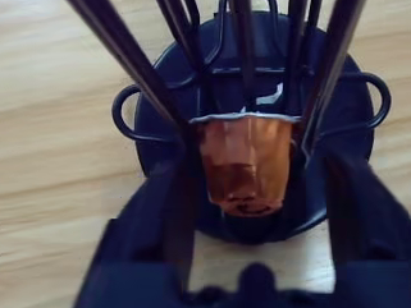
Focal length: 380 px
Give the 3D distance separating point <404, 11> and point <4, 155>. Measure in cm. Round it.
21 cm
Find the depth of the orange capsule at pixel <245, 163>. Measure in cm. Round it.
10 cm
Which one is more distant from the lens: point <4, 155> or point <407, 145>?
point <4, 155>
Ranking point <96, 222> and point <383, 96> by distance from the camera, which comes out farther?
point <96, 222>
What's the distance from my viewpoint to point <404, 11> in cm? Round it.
18 cm
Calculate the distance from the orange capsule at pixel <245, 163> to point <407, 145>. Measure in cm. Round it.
11 cm
